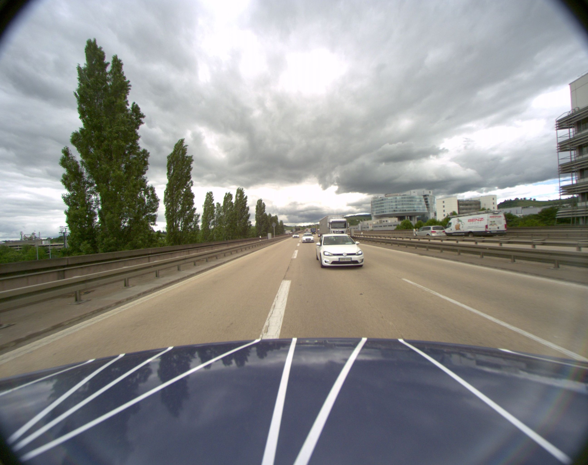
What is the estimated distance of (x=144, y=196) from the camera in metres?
20.2

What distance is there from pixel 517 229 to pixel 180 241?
1524 inches

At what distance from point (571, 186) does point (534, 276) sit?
5481 centimetres

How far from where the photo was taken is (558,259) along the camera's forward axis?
20.2 feet

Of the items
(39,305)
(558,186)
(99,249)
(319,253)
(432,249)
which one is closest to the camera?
(39,305)

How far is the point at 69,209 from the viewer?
17678 millimetres

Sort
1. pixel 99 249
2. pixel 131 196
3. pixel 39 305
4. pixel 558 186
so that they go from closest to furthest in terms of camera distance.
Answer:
1. pixel 39 305
2. pixel 99 249
3. pixel 131 196
4. pixel 558 186

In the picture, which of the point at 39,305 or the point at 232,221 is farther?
the point at 232,221

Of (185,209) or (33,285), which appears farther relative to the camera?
(185,209)

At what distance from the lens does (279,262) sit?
11975 mm

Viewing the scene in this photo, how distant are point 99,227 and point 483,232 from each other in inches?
1412

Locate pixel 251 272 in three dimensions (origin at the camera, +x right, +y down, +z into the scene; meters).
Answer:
(-1.96, 1.66, 9.21)

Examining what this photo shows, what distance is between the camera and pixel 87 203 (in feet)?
61.0

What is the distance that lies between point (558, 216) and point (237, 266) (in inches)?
2439

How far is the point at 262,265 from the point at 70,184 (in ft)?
59.9

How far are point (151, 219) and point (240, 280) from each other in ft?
62.2

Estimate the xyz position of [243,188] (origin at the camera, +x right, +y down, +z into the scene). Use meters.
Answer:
(-15.20, -13.55, 60.40)

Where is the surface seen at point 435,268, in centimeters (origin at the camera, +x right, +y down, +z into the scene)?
(577, 140, 846)

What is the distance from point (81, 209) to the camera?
16.5 meters

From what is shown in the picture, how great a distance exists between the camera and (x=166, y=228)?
28.3m

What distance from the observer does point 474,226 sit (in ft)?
74.3

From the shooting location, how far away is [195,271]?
9.49m

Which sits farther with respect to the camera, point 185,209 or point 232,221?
point 232,221
